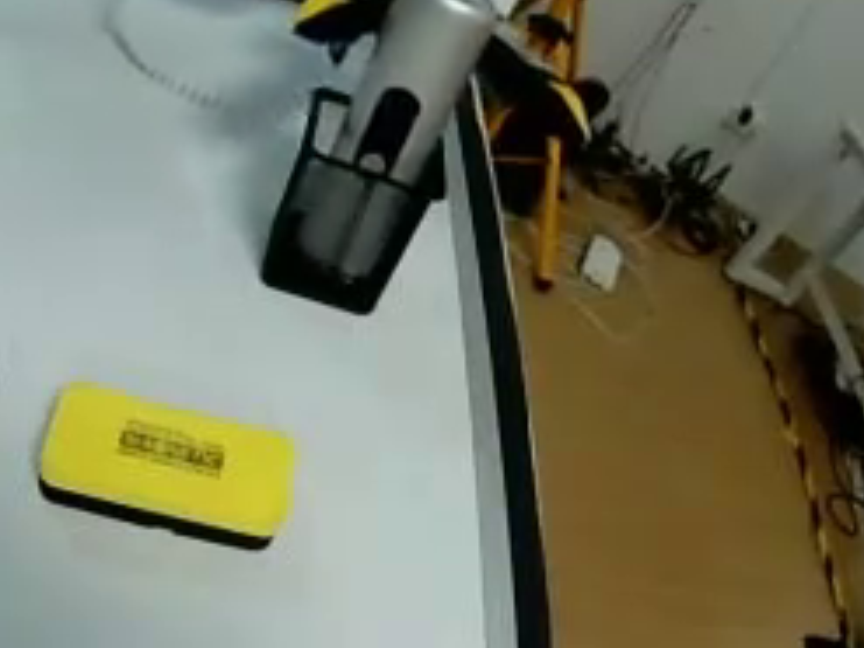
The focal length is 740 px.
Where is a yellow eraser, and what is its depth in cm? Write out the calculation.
Position in the image: (124, 457)
Edge pixels: (45, 436), (289, 497)
Size in the image = √((289 - 45)² + (497 - 436)²) = 252 px
True size ≈ 10.9 cm
Depth = focal length · true size / size in the image = 740 · 10.9 / 252 = 32.0 cm
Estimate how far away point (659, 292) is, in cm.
211.7
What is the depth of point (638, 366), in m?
1.848
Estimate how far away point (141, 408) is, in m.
0.318
